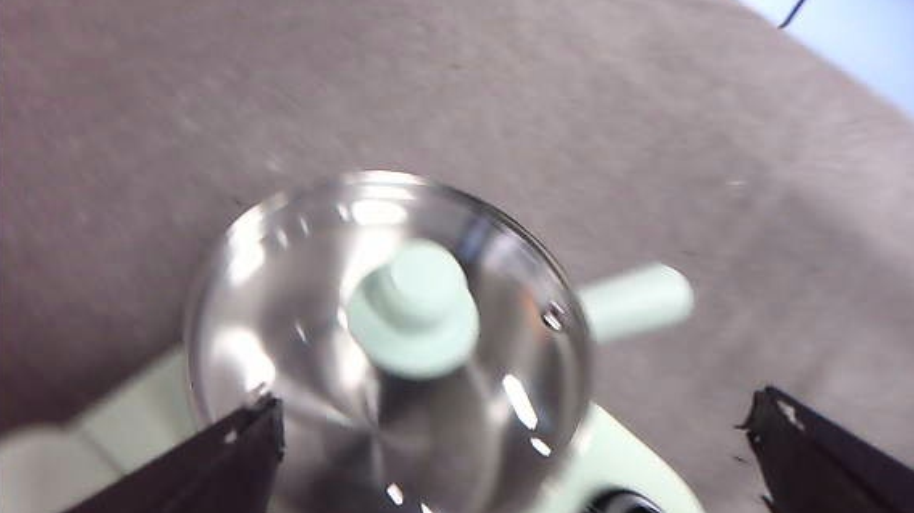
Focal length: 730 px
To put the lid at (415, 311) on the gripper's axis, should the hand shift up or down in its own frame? down
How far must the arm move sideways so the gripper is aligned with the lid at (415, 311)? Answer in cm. left 3.7 cm
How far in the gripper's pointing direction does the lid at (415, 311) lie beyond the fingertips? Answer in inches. 4.9 in
